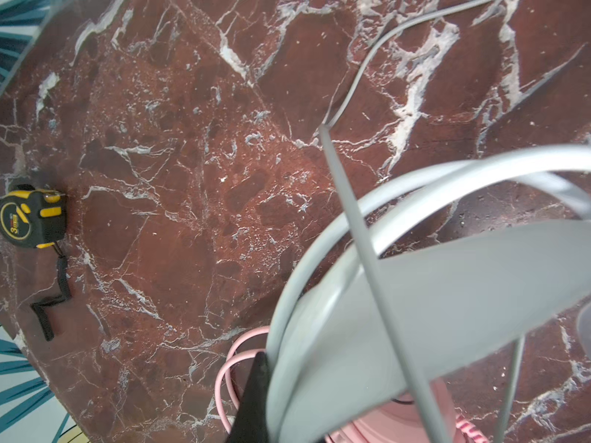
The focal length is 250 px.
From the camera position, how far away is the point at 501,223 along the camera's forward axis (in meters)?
0.229

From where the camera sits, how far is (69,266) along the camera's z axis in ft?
0.944

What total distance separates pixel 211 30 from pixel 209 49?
15mm

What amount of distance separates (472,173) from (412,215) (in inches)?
0.69

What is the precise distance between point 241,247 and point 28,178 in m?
0.275

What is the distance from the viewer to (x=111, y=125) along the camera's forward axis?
0.250 metres

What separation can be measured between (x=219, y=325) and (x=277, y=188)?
16.0cm

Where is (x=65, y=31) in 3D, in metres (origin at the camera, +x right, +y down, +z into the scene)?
(-0.239, -0.185, 0.238)

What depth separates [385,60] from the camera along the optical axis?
0.215m

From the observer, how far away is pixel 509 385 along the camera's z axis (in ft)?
0.824

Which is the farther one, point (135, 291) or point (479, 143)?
point (135, 291)

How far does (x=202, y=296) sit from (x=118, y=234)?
0.119 meters

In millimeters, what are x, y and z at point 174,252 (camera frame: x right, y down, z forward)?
(-136, 33, 268)

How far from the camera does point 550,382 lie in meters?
0.249

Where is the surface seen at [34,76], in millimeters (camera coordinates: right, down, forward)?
(-289, -150, 250)

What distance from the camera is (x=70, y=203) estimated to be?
10.72 inches

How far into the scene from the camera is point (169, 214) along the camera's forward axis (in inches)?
10.25

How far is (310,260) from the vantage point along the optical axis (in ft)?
0.289

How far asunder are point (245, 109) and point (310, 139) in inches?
2.66

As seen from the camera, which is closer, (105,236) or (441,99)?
(441,99)
